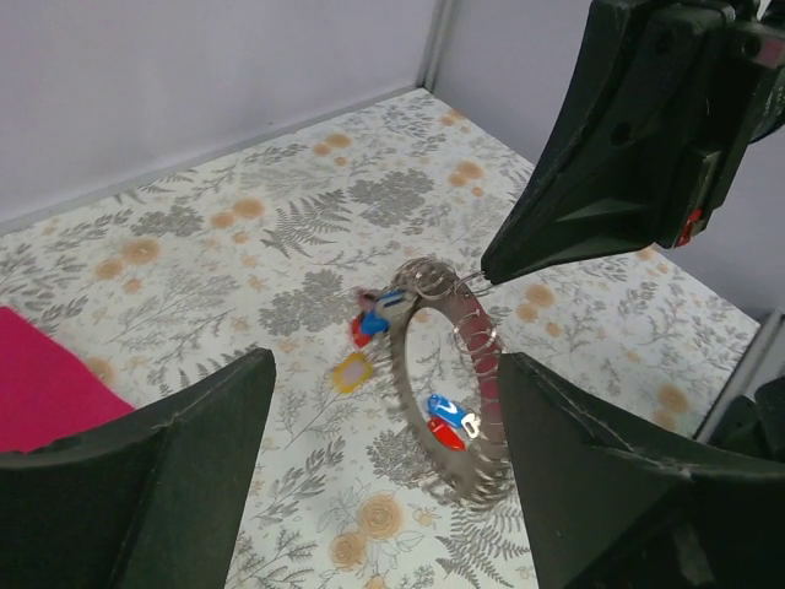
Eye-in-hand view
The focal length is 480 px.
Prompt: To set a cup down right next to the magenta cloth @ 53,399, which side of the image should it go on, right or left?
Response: left

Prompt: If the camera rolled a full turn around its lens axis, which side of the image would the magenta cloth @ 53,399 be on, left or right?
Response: left

